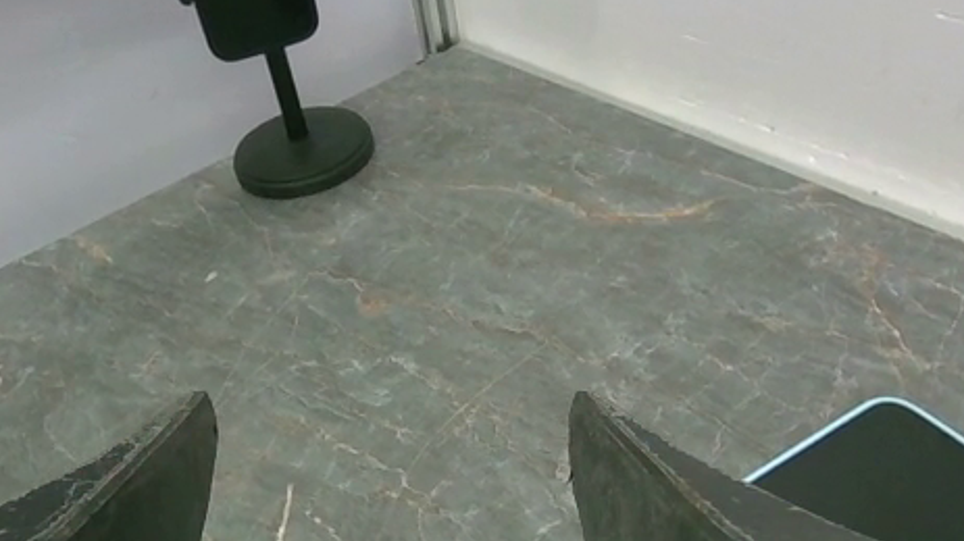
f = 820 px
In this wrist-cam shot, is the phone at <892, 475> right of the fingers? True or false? true
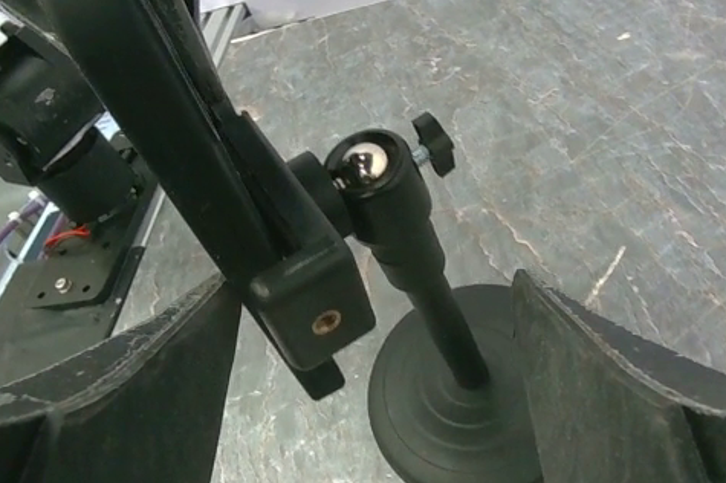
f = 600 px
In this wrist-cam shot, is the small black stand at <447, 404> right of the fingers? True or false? true
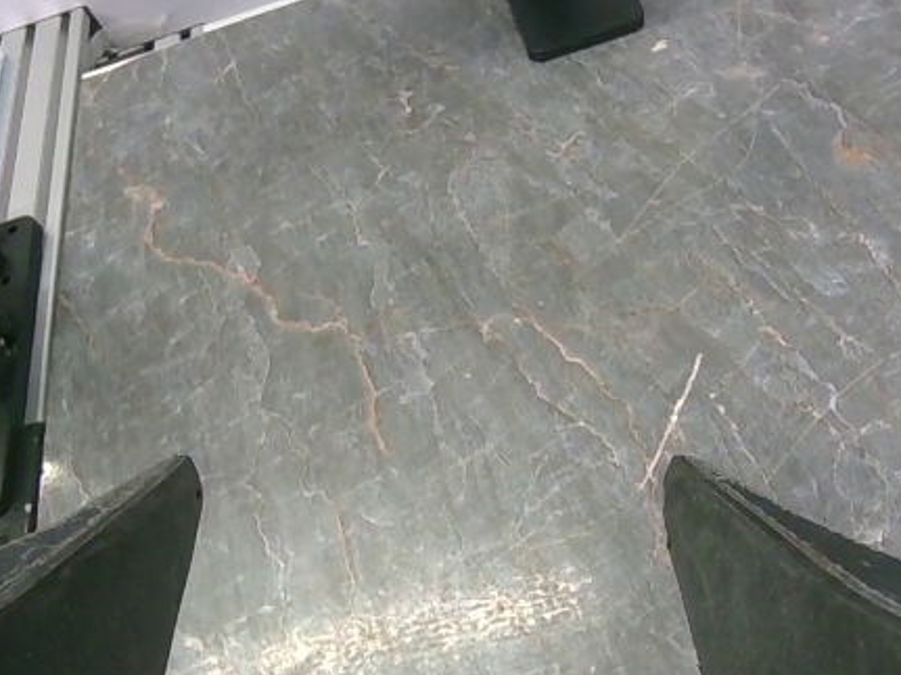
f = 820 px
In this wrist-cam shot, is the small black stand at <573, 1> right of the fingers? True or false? true
